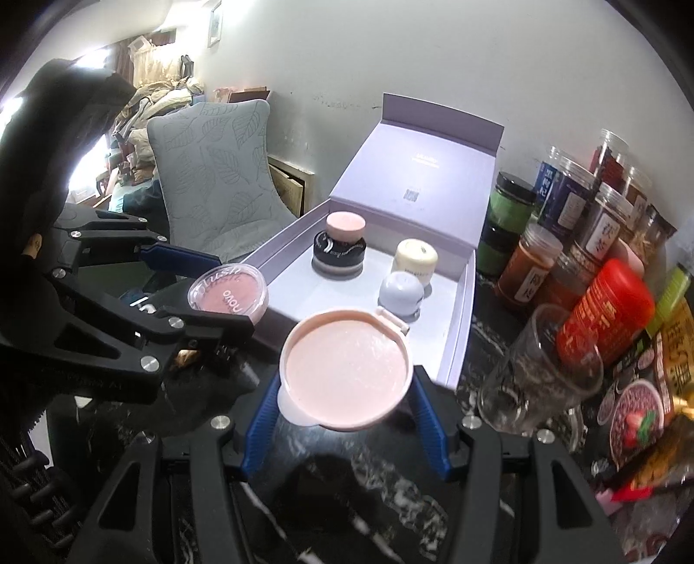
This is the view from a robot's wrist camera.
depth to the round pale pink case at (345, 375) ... 4 inches
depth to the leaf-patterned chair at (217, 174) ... 29 inches
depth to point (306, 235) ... 14 inches
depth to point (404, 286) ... 11 inches
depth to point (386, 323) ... 5 inches
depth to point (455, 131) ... 15 inches
